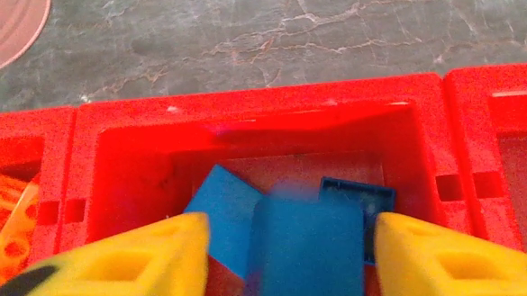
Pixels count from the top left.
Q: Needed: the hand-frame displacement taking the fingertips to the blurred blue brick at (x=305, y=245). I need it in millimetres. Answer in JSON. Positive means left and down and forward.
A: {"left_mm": -4, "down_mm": 14, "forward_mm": 8}
